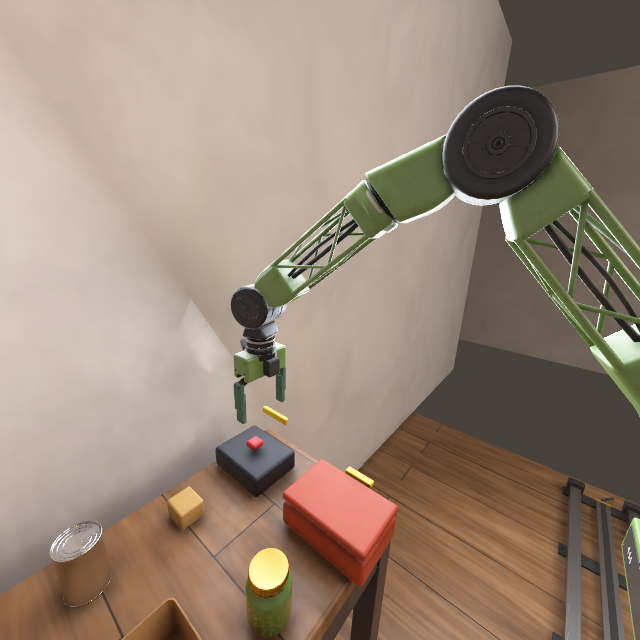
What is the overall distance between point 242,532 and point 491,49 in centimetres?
286.0

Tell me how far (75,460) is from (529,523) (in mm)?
1858

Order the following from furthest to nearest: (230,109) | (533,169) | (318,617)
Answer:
(230,109), (318,617), (533,169)

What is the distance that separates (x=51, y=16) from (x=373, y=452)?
204.7 cm

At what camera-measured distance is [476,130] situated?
369mm

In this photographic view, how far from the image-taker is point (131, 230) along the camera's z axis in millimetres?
613

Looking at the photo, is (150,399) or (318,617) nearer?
(318,617)

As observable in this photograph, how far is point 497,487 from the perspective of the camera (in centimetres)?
166.7

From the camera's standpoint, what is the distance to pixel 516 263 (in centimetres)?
337.6

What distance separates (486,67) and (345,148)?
1.697 meters

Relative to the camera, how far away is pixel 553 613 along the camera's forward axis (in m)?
1.122

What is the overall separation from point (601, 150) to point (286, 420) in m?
3.784

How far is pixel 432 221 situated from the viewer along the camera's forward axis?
5.989 feet

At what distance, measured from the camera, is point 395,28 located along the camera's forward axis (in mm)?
1144

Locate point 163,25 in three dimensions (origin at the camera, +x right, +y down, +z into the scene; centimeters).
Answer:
(-29.8, -56.1, 58.2)

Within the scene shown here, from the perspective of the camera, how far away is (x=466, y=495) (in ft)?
5.279

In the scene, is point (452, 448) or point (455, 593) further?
point (452, 448)

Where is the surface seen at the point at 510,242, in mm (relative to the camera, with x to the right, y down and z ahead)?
(290, -118, 464)

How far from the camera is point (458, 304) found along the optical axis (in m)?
2.697

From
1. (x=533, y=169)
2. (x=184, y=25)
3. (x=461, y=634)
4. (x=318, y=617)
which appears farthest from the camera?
(x=461, y=634)

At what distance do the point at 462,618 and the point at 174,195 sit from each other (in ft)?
5.367

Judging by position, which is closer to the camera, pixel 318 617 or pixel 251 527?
pixel 318 617

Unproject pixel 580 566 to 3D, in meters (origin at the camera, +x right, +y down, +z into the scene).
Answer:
(1.062, 1.005, 1.246)
